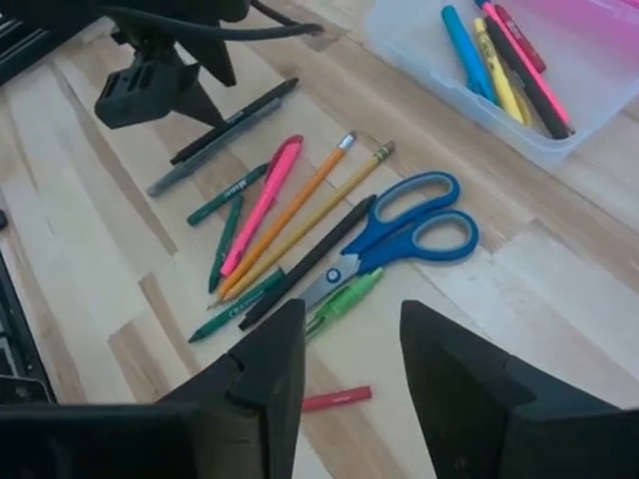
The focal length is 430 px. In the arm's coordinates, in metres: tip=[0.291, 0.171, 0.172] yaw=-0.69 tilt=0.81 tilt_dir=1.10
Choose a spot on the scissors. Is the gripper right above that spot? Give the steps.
Scissors: pixel (384, 245)
Going straight down, the gripper lands at: (393, 391)
Offset right in the image ~ 0.001 m
Offset up in the image ~ 0.102 m
Image right, in the arm's axes = (cos(yaw), sin(yaw)) = (cos(-0.69), sin(-0.69)) = (0.771, -0.637)
Image up, in the arm's axes = (-sin(yaw), cos(yaw)) = (0.637, 0.771)
Move = offset right * image right + offset up * image up = 0.001 * (0.771, -0.637) + 0.102 * (0.637, 0.771) = (0.066, 0.078) m
Goal = tip + move = (0.291, 0.171) + (0.066, 0.078) = (0.357, 0.249) m
Length of the move = sqrt(0.066**2 + 0.078**2) = 0.102 m
Lined up (within 0.02 m)? 0.102 >= 0.02, so no
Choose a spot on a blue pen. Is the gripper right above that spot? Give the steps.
Blue pen: pixel (466, 51)
Going straight down, the gripper lands at: (393, 391)
Offset right in the image ~ 0.082 m
Offset up in the image ~ 0.274 m
Image right, in the arm's axes = (cos(yaw), sin(yaw)) = (cos(-0.69), sin(-0.69)) = (0.771, -0.637)
Image up, in the arm's axes = (-sin(yaw), cos(yaw)) = (0.637, 0.771)
Move = offset right * image right + offset up * image up = 0.082 * (0.771, -0.637) + 0.274 * (0.637, 0.771) = (0.238, 0.159) m
Goal = tip + move = (0.291, 0.171) + (0.238, 0.159) = (0.529, 0.330) m
Length of the move = sqrt(0.238**2 + 0.159**2) = 0.286 m
Lined up (within 0.02 m)? 0.286 >= 0.02, so no
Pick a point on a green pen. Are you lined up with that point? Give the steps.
Green pen: pixel (253, 294)
Going straight down, the gripper lands at: (393, 391)
Offset right in the image ~ -0.099 m
Offset up in the image ~ 0.071 m
Image right, in the arm's axes = (cos(yaw), sin(yaw)) = (cos(-0.69), sin(-0.69)) = (0.771, -0.637)
Image up, in the arm's axes = (-sin(yaw), cos(yaw)) = (0.637, 0.771)
Move = offset right * image right + offset up * image up = -0.099 * (0.771, -0.637) + 0.071 * (0.637, 0.771) = (-0.031, 0.118) m
Goal = tip + move = (0.291, 0.171) + (-0.031, 0.118) = (0.260, 0.289) m
Length of the move = sqrt((-0.031)**2 + 0.118**2) = 0.122 m
Lined up (within 0.02 m)? 0.122 >= 0.02, so no
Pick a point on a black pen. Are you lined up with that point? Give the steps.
Black pen: pixel (212, 137)
Going straight down, the gripper lands at: (393, 391)
Offset right in the image ~ -0.152 m
Offset up in the image ~ 0.230 m
Image right, in the arm's axes = (cos(yaw), sin(yaw)) = (cos(-0.69), sin(-0.69)) = (0.771, -0.637)
Image up, in the arm's axes = (-sin(yaw), cos(yaw)) = (0.637, 0.771)
Move = offset right * image right + offset up * image up = -0.152 * (0.771, -0.637) + 0.230 * (0.637, 0.771) = (0.029, 0.274) m
Goal = tip + move = (0.291, 0.171) + (0.029, 0.274) = (0.320, 0.445) m
Length of the move = sqrt(0.029**2 + 0.274**2) = 0.276 m
Lined up (within 0.02 m)? 0.276 >= 0.02, so no
